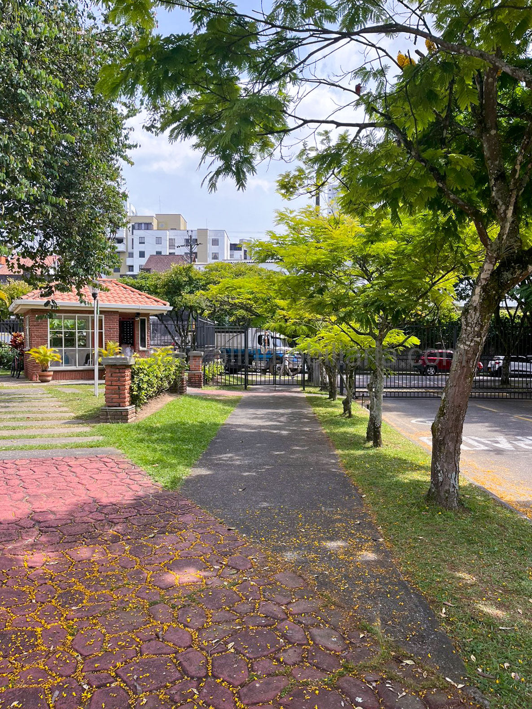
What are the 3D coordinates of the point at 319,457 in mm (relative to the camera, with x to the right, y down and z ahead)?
(864, 1652, 7637)

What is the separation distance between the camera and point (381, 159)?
502 centimetres

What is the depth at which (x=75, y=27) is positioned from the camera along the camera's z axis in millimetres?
9648

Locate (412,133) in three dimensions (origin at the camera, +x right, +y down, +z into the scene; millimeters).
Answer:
(1526, -2303, 4953)

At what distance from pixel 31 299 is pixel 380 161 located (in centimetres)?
1676

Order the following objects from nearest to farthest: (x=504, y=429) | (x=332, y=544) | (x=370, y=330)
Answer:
(x=332, y=544)
(x=370, y=330)
(x=504, y=429)

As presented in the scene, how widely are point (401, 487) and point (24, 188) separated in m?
7.49

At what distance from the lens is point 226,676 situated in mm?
2496

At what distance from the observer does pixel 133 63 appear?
362 centimetres

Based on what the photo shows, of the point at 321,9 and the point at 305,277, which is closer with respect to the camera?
the point at 321,9

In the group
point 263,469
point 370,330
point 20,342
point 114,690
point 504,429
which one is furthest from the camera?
point 20,342

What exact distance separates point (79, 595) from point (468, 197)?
5.48 meters

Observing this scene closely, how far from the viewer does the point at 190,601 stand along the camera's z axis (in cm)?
321

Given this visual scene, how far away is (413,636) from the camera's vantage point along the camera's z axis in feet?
9.42

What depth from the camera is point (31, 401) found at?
41.3ft

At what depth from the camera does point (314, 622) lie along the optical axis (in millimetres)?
2996

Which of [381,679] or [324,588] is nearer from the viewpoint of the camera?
[381,679]

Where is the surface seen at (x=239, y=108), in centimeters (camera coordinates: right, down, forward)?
(-18, -168, 324)

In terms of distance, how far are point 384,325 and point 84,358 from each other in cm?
1497

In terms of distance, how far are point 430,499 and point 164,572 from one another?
9.85 feet

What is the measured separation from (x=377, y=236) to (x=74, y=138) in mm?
6350

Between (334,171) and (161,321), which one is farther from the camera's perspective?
(161,321)

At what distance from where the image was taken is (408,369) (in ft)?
83.0
